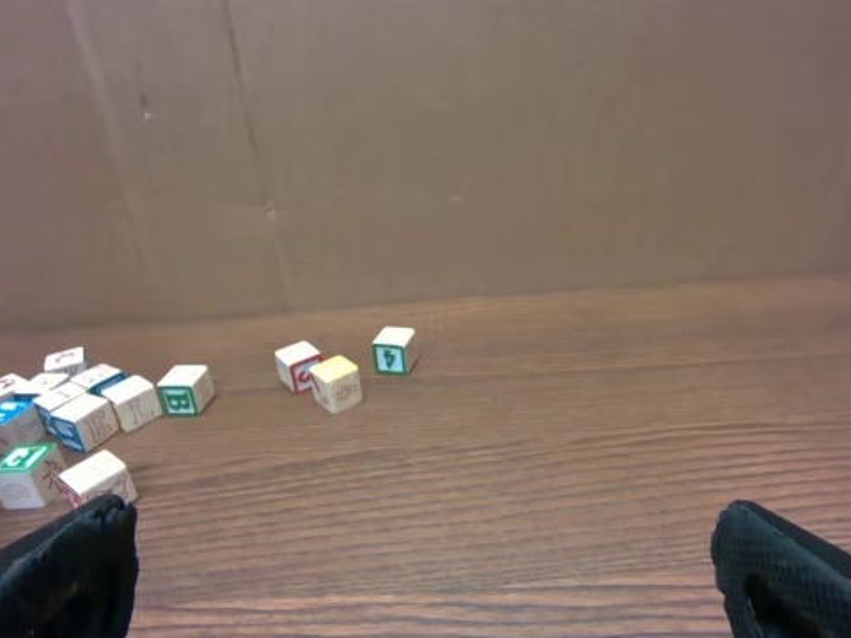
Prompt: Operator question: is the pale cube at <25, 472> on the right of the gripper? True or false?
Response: false

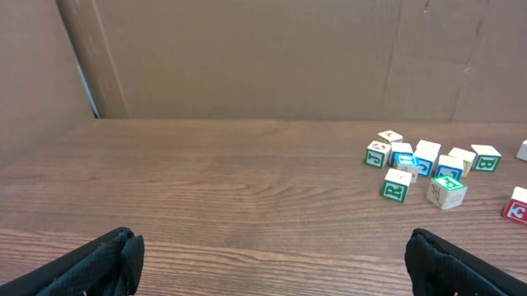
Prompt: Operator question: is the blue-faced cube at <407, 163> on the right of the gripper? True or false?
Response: true

